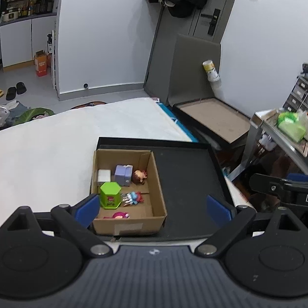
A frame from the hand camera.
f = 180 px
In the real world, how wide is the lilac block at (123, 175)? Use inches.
around 2 inches
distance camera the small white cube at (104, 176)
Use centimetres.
around 49 centimetres
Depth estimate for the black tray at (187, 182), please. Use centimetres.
around 57 centimetres
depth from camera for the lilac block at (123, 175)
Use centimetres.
around 48 centimetres
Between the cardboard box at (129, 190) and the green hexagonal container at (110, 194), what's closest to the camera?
the green hexagonal container
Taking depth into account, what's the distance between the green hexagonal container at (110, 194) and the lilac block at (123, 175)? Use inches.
around 3 inches
